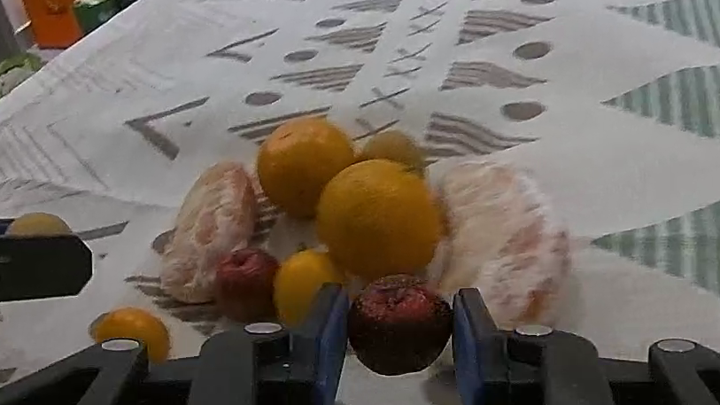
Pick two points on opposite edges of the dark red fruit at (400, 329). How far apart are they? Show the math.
Real size ≈ 2.0 cm
Endpoints: (400, 276), (400, 375)
Size in pixels = 375 - 276 = 99 px
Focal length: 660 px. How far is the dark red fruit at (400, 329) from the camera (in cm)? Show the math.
Depth = focal length × real size / size in pixels = 660 × 2.0 / 99 = 13.3 cm
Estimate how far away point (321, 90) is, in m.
0.32
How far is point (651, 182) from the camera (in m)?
0.24
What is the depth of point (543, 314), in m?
0.19
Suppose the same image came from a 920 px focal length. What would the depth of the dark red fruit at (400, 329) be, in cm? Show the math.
Depth = focal length × real size / size in pixels = 920 × 2.0 / 99 = 18.6 cm
